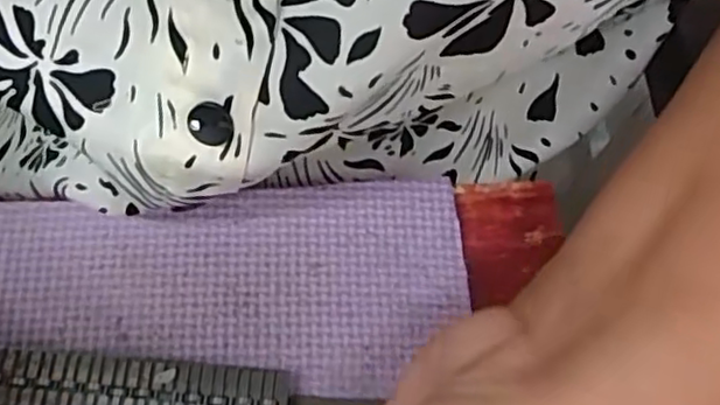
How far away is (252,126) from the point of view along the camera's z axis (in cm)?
18.8

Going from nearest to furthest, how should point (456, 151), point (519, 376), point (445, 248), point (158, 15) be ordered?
point (519, 376) → point (158, 15) → point (445, 248) → point (456, 151)

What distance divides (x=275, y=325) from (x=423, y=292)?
0.053 m

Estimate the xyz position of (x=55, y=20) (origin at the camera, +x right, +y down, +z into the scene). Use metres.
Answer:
(-0.082, -0.049, 0.188)

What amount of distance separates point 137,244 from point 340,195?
7.5 centimetres

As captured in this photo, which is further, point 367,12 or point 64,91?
point 64,91

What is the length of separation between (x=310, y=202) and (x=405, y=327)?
0.056m

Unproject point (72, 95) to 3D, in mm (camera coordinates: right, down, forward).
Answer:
(-79, -29, 193)

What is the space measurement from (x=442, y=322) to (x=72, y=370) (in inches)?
4.91

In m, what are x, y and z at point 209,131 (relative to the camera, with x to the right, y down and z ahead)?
(-0.040, -0.019, 0.191)

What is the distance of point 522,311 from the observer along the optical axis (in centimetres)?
17.5

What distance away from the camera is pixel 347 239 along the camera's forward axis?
263 mm

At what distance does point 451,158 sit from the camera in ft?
1.025

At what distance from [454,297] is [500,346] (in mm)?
94

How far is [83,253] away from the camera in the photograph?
24.9cm

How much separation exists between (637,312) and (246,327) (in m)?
0.132

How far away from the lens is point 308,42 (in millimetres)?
174

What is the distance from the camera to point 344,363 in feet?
0.817

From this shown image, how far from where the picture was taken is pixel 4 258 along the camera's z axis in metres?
0.245

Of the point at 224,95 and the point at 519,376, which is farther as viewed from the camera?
the point at 224,95

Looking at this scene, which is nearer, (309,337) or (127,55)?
(127,55)

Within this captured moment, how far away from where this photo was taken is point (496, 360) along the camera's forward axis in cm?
16.4

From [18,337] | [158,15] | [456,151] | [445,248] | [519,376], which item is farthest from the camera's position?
[456,151]
